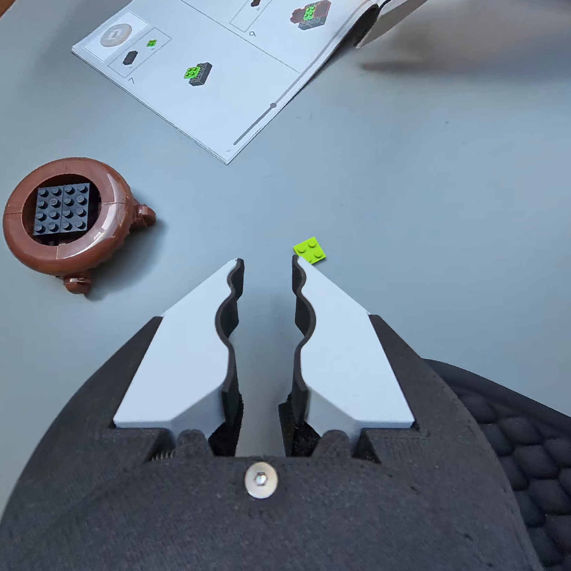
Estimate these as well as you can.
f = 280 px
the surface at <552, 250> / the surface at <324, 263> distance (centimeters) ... 15
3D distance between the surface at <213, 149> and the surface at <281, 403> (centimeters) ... 18
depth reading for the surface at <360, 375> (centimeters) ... 8
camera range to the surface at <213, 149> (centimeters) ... 20
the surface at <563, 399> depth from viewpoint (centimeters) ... 17
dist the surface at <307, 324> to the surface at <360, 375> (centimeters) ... 3
